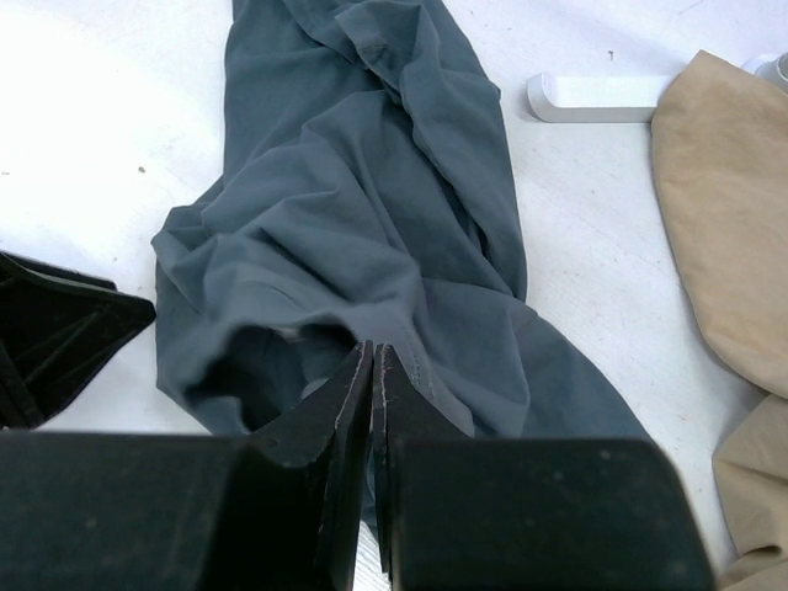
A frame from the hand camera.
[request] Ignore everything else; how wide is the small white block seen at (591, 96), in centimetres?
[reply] Approx. 3.5 centimetres.
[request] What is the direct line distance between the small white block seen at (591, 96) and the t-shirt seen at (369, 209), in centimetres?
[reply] Approx. 20.8 centimetres.
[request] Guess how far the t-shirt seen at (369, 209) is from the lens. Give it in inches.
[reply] Approx. 12.6 inches.
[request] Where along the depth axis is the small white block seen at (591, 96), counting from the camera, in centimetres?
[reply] Approx. 37.8 centimetres.
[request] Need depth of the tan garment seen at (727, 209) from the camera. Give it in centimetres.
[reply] Approx. 35.8 centimetres.
